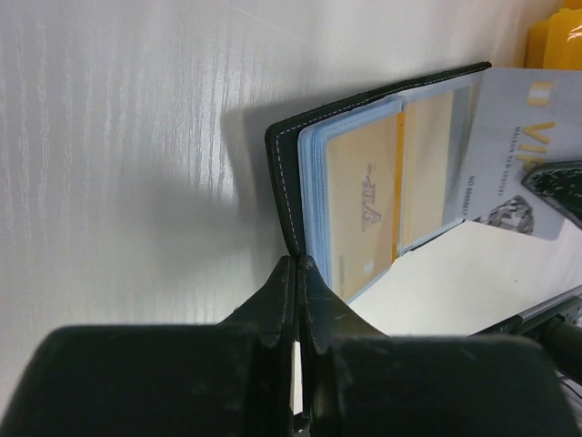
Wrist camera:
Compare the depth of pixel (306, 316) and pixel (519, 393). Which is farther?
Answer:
pixel (306, 316)
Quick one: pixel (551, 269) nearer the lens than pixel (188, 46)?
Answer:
no
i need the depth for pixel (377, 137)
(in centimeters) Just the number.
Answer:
15.3
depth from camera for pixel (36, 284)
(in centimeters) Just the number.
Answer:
11.3
